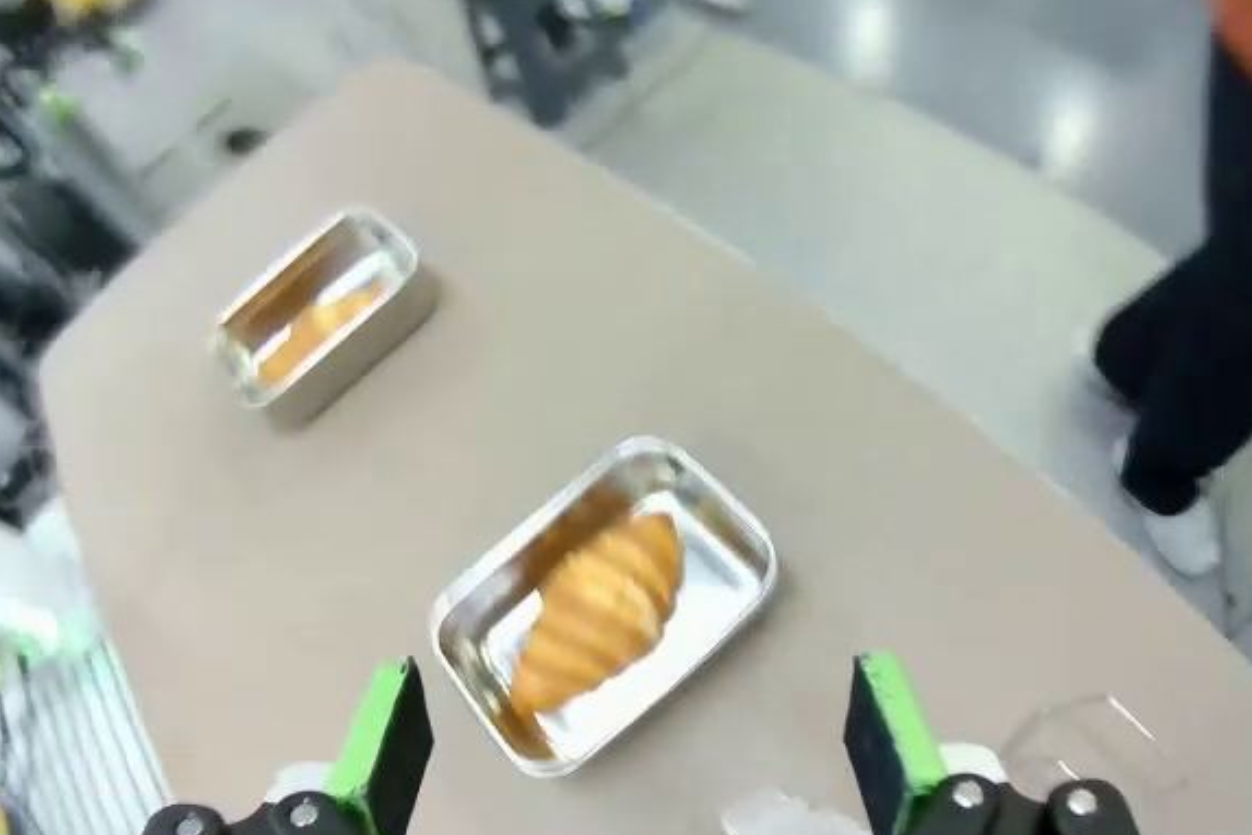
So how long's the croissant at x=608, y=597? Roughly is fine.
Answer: 5 inches
